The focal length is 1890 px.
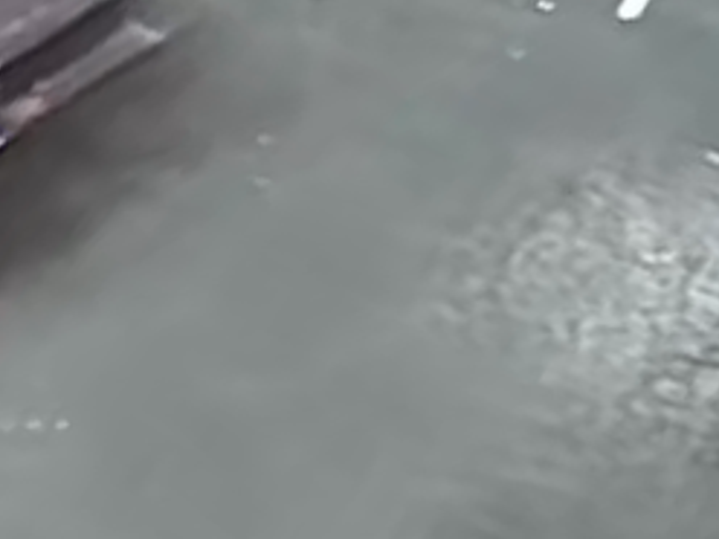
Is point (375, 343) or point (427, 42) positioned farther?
point (427, 42)

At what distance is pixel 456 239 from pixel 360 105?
0.07 metres

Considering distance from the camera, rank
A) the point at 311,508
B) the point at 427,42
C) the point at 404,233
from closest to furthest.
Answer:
the point at 311,508
the point at 404,233
the point at 427,42

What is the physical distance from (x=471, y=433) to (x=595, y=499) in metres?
0.04

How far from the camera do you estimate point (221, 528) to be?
1.910 ft

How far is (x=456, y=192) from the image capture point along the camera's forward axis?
0.69 metres

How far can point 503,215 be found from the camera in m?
0.68

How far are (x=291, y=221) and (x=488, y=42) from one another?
0.13 m

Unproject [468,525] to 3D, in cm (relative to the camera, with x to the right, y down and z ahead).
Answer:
(3.3, 7.9, 59.1)

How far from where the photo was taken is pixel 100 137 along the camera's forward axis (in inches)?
26.74

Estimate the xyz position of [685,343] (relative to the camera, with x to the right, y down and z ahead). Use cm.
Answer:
(10.9, 2.5, 65.3)

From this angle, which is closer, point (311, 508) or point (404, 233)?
point (311, 508)

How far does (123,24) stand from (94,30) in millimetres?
16

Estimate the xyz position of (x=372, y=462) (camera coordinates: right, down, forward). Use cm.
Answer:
(0.4, 6.2, 60.7)

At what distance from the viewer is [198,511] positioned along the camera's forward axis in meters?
0.58

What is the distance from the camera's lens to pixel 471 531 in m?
0.59

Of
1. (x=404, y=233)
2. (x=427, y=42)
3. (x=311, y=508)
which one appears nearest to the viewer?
(x=311, y=508)

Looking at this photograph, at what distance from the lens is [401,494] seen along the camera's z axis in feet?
1.97

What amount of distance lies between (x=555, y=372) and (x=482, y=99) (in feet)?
0.44

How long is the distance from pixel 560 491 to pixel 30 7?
24.6 cm

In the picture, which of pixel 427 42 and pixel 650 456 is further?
pixel 427 42

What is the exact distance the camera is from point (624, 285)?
0.67 metres

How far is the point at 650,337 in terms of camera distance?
25.79 inches
